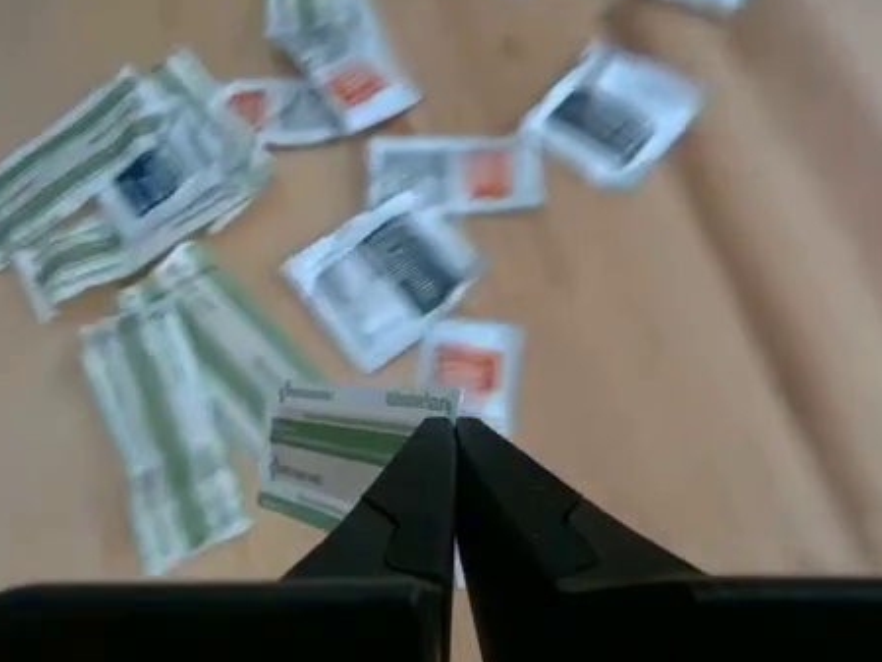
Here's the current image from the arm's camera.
Lengthwise, the green-striped packet at (187, 515) comes in at around 85mm.
For the green-striped packet at (187, 515), the width is 32mm.
From the lens, the green-striped packet at (187, 515) is about 197mm away.
